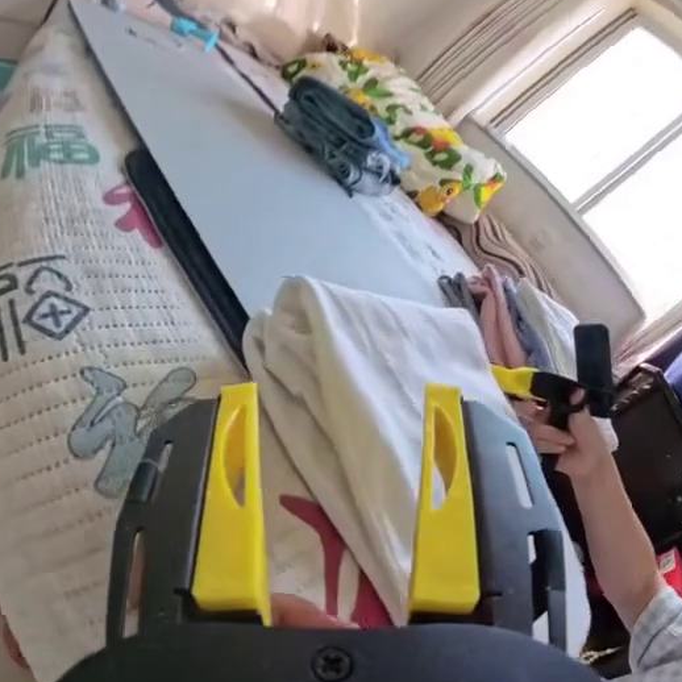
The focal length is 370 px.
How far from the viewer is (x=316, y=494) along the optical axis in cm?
23.1

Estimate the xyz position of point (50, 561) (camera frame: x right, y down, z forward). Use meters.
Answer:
(-0.144, 0.104, 0.126)

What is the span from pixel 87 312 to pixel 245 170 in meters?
0.39

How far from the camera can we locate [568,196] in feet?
7.15

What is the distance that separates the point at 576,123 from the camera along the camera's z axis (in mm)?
2105

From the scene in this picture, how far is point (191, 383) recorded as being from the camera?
0.759 feet

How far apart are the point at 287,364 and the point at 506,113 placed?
119.26 inches

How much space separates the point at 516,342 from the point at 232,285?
704 millimetres

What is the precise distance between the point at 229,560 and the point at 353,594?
0.18 m

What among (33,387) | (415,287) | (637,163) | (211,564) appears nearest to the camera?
(211,564)

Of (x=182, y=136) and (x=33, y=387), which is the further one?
(x=182, y=136)

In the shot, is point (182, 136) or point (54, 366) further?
point (182, 136)

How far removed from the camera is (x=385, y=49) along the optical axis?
2456mm

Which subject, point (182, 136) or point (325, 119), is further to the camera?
point (325, 119)

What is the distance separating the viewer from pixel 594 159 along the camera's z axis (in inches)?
80.65

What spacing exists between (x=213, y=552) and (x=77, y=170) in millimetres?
384

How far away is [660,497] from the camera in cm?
109.3

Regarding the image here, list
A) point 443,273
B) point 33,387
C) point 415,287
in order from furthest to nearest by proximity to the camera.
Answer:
point 443,273 > point 415,287 > point 33,387

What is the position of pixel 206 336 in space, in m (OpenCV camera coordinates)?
(-0.101, -0.005, 0.268)

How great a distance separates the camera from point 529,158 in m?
2.33

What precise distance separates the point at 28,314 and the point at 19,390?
5.4 cm

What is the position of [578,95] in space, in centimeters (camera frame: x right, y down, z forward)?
(172.5, -184.9, 206.4)

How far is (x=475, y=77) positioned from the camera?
6.875 feet
